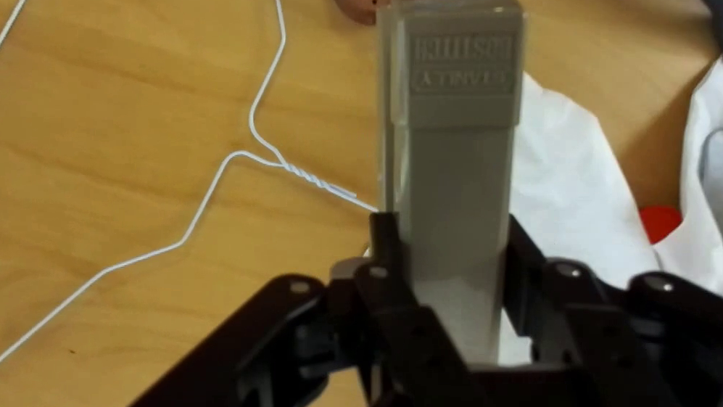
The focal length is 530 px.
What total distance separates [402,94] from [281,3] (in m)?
0.16

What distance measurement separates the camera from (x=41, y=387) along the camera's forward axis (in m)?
0.25

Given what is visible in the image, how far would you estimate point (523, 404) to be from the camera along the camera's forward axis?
9.0 cm

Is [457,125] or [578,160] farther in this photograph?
[578,160]

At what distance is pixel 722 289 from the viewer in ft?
0.91

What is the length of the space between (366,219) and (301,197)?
35 mm

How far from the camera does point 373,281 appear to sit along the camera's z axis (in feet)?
0.41

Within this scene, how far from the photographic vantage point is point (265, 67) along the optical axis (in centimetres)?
26.5

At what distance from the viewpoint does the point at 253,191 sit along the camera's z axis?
264 mm

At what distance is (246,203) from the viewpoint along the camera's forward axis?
264mm

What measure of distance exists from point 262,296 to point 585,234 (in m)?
0.21

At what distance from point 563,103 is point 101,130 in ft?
0.74

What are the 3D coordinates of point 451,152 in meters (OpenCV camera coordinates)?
(0.023, -0.013, 0.138)

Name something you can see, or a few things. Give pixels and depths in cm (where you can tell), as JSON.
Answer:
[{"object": "white napkin", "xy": [563, 196], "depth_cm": 27.0}, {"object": "twisted white wire", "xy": [301, 173]}, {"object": "stapler", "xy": [459, 173], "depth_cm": 14.0}]

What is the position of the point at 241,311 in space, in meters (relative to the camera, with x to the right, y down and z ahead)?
(-0.025, 0.023, 0.112)

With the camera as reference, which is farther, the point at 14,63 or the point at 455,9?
the point at 14,63

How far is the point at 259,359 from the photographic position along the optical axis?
0.10m

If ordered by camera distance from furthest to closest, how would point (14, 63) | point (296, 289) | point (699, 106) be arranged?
point (699, 106) > point (14, 63) > point (296, 289)
